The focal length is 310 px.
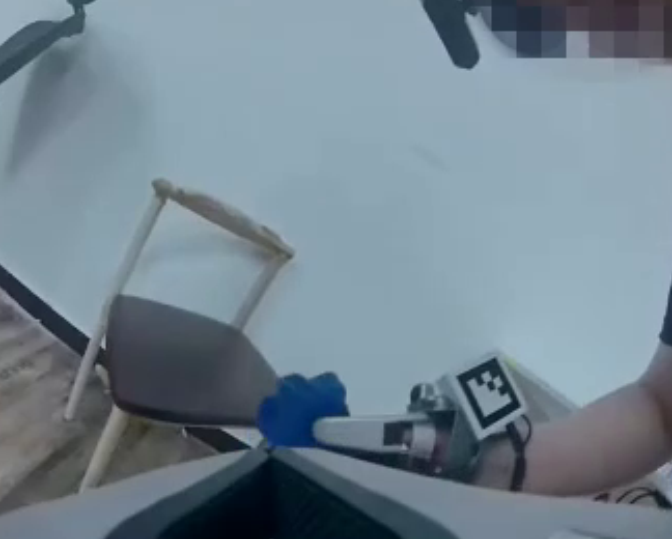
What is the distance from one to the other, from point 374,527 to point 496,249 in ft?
3.062

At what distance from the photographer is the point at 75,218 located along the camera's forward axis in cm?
76.1

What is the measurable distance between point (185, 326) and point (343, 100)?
704 millimetres

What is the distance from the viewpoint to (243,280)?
82.5 centimetres

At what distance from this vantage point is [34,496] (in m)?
0.348

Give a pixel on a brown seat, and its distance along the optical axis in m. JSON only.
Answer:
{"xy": [177, 355], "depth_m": 0.509}

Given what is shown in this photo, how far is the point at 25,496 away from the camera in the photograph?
334mm

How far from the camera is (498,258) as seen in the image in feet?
2.884

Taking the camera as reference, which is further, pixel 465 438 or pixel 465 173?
pixel 465 173

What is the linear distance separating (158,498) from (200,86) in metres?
0.975

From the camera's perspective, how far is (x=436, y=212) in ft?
2.798

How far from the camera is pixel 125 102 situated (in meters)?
0.748

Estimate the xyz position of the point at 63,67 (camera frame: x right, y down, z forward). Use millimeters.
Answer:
(-856, -727, 708)

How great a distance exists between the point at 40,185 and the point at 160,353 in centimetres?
83.6

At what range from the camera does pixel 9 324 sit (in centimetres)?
65.7

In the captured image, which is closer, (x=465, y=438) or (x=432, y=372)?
(x=465, y=438)

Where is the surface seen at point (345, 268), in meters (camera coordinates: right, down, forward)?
(0.026, -0.003, 0.846)

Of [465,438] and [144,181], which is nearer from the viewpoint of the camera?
[465,438]
